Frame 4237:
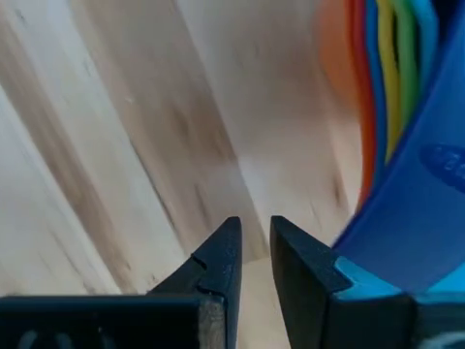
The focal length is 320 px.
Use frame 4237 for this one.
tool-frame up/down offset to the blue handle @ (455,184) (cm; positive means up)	2.6
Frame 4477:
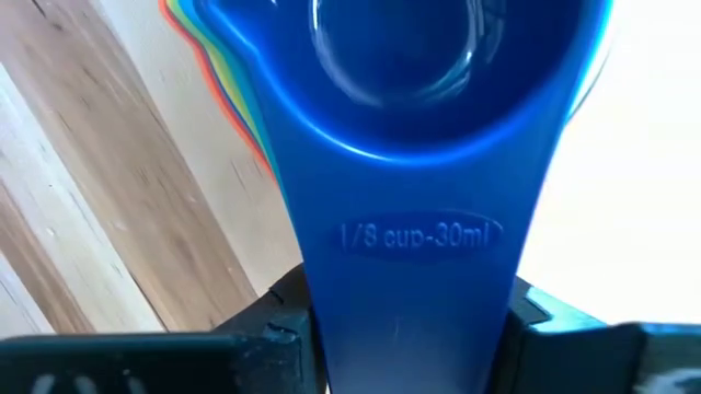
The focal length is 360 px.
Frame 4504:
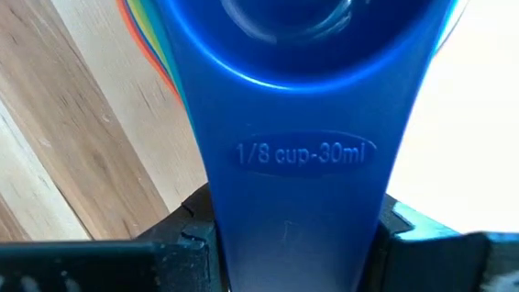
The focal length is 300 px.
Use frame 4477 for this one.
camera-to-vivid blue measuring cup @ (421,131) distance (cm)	6.1
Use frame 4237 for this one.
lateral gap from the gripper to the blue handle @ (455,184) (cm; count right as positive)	4.7
